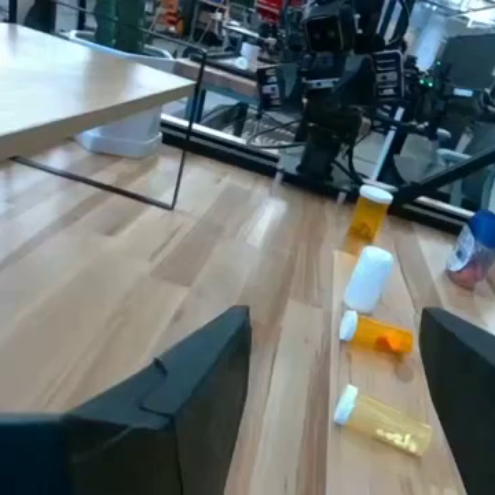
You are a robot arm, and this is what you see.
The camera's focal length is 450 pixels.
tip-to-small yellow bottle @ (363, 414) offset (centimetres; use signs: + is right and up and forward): (+3, -16, +16)
